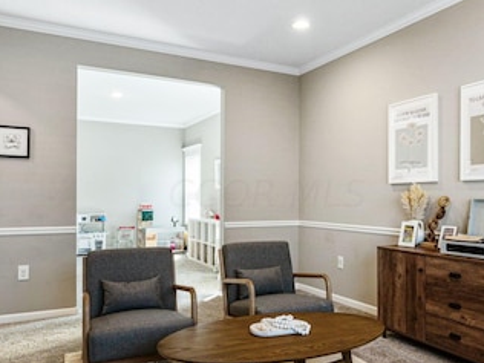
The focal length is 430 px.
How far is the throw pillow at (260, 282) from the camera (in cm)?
334.0
